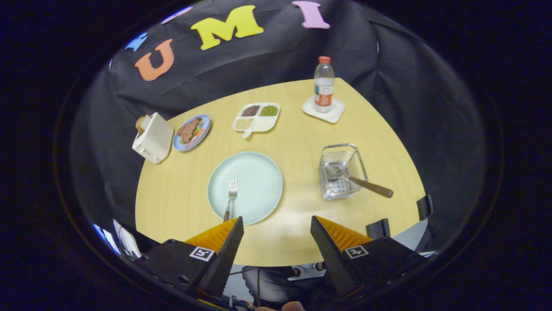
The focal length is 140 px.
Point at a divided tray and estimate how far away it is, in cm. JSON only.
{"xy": [257, 117], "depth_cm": 46.7}
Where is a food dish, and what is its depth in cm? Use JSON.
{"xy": [192, 131], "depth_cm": 47.8}
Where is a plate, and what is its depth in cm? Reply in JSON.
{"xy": [245, 186], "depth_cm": 33.7}
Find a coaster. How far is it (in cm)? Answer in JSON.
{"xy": [332, 114], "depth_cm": 43.0}
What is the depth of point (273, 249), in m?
0.241
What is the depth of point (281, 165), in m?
0.362
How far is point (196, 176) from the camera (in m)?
0.385
